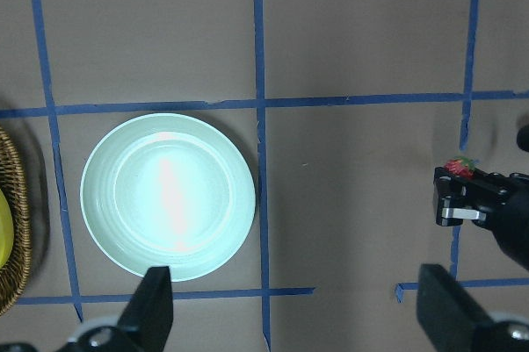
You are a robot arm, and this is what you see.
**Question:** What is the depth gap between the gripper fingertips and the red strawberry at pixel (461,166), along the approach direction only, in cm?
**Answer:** 27 cm

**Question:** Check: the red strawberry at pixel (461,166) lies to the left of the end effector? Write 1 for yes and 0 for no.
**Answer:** 0

